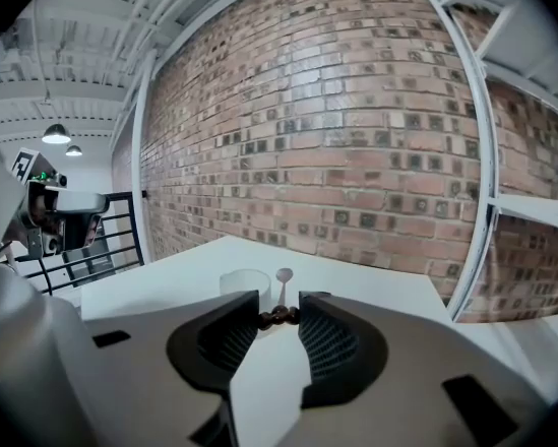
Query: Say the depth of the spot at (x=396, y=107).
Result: 12.3 inches
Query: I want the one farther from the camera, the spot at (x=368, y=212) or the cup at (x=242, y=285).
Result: the spot at (x=368, y=212)
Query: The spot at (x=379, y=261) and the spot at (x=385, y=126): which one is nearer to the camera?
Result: the spot at (x=385, y=126)
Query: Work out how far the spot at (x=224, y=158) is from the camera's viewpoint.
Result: 26.5 inches
